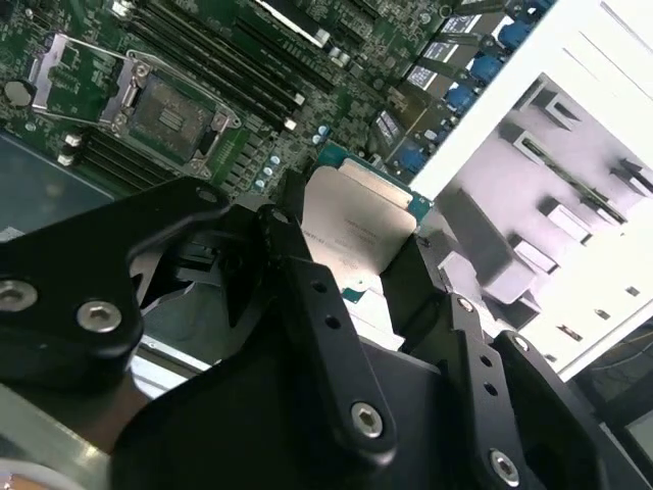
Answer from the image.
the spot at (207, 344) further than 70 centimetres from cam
no
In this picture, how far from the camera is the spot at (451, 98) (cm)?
22.8 centimetres
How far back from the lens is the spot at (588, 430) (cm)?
8.8 centimetres
